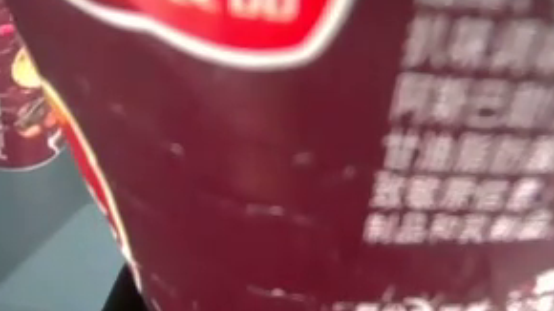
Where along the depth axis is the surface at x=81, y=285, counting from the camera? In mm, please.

336 millimeters.

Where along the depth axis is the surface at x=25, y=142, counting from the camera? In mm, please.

375 millimeters.

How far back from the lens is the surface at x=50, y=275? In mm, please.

335 millimeters.

